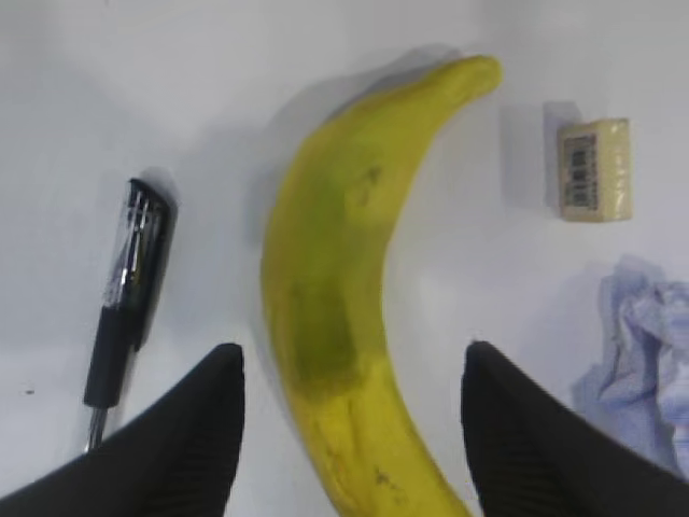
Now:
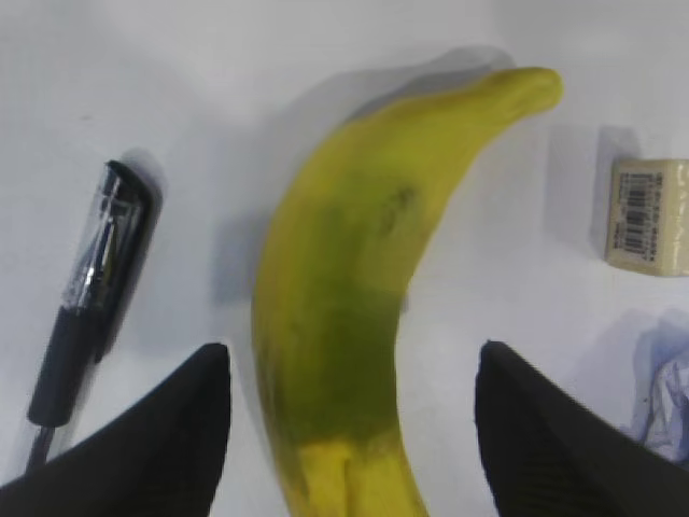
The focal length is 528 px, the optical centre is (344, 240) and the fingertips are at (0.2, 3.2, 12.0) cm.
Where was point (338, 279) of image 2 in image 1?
[327, 249]
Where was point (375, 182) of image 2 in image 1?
[348, 166]
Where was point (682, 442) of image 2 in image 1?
[646, 371]
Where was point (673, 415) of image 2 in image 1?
[634, 347]
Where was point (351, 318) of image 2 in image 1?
[341, 281]
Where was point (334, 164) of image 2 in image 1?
[314, 157]
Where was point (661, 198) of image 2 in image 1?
[596, 155]
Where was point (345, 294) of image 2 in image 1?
[334, 260]
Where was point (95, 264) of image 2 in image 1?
[127, 266]
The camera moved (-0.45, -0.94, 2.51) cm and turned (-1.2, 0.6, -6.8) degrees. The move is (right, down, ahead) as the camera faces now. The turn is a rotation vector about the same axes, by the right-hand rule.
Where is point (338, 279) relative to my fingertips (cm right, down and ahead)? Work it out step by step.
In image 1: (327, 249)
Lens distortion: small
Without the rotation = (327, 249) rotated by (1.2, -0.6, 6.8) degrees = (321, 236)
Shift in y = 236 - 279 = -43 px
Pixels from centre = 236 - 240 = -4 px
Depth = (focal length * move down - pixels from centre * move ahead) / shift = (528 * (-0.94) - (-4) * 2.51) / (-43) = (-496.32 - (-10.04)) / (-43) = -486.28 / (-43) = 11.3 cm
Right of the camera = (x - centre x) * depth / focal length = (338 - 344) * 11.3 / 528 = -0.1 cm
Down from the camera = (y - centre y) * depth / focal length = (279 - 240) * 11.3 / 528 = 0.8 cm
From the fingertips = (right, down, depth) - fingertips = (-0.1, 0.8, 11.3) - (0.2, 3.2, 12.0) = (-0.3, -2.4, -0.7) cm
Would closing now pinch that exact spot? no
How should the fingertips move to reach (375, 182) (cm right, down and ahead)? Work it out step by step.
In image 1: (348, 166)
Lens distortion: small
Without the rotation = (348, 166) rotated by (1.2, -0.6, 6.8) degrees = (352, 155)
Shift in y = 155 - 182 = -27 px
Pixels from centre = 155 - 240 = -85 px
Depth = (focal length * move down - pixels from centre * move ahead) / shift = (528 * (-0.94) - (-85) * 2.51) / (-27) = (-496.32 - (-213.35)) / (-27) = -282.97 / (-27) = 10.5 cm
Right of the camera = (x - centre x) * depth / focal length = (375 - 344) * 10.5 / 528 = 0.6 cm
Down from the camera = (y - centre y) * depth / focal length = (182 - 240) * 10.5 / 528 = -1.2 cm
From the fingertips = (right, down, depth) - fingertips = (0.6, -1.2, 10.5) - (0.2, 3.2, 12.0) = (0.4, -4.4, -1.5) cm
Would closing now pinch that exact spot? no
